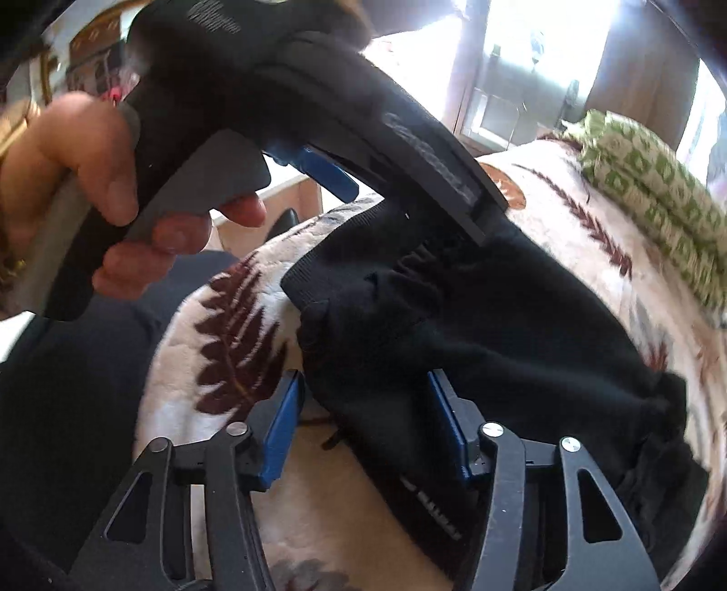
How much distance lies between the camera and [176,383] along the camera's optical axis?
0.416 feet

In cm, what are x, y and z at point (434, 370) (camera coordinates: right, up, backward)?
(3.1, -2.8, -11.1)

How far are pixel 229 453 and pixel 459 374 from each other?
96 millimetres

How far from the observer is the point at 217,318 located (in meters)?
0.159

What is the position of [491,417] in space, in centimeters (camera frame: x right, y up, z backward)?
(5.9, -5.2, -11.0)

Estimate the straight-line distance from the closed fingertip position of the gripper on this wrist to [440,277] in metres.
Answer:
0.064

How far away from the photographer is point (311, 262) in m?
0.143

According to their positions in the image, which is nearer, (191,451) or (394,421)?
(191,451)

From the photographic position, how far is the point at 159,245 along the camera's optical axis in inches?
3.19

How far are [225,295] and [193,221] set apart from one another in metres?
0.096

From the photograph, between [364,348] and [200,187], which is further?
[364,348]

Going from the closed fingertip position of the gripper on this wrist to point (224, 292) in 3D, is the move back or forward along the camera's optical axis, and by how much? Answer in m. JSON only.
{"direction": "forward", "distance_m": 0.045}

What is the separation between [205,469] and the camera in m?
0.056

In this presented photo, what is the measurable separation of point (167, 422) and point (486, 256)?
0.194 meters

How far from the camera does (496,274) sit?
0.139 meters

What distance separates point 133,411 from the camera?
4.45 inches

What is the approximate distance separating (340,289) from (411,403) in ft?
0.195

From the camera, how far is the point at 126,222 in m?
0.066

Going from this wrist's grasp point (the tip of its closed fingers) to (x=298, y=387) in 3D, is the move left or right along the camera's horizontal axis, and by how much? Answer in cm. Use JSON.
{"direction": "left", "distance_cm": 2.7}

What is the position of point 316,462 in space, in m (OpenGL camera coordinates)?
(-0.019, -0.070, -0.108)

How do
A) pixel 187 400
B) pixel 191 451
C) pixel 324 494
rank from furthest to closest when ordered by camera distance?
pixel 187 400, pixel 324 494, pixel 191 451

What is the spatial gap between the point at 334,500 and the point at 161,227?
5.02 inches

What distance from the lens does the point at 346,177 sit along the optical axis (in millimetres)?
189

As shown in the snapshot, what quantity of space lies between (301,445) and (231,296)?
107mm

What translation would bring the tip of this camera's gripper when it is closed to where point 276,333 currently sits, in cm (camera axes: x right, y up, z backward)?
(-4.7, 2.0, -1.8)

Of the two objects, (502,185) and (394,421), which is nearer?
(394,421)

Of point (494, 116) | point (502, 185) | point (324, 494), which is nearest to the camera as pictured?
point (324, 494)
